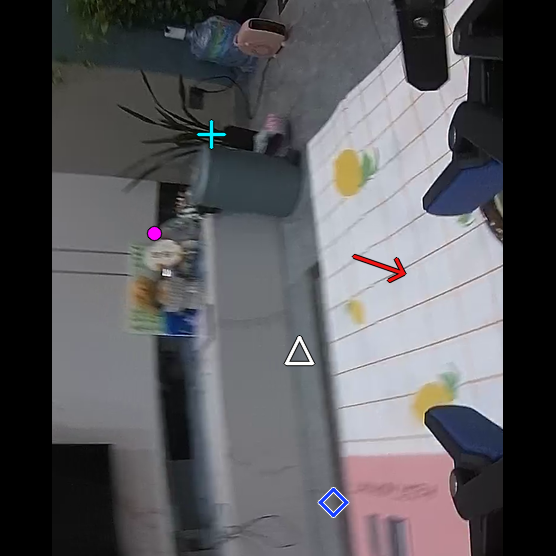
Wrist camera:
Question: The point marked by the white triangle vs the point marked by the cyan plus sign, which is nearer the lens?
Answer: Looks like the point marked by the white triangle.

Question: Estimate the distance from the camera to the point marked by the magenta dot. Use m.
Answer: That's 1.95 m.

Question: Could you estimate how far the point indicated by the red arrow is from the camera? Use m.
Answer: Somewhere near 0.52 m.

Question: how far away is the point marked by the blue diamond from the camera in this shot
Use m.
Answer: 1.36 m.

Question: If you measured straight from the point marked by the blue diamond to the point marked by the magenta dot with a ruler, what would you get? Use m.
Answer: Roughly 1.34 m.

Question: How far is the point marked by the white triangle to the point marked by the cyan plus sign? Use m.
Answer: Approximately 1.09 m.

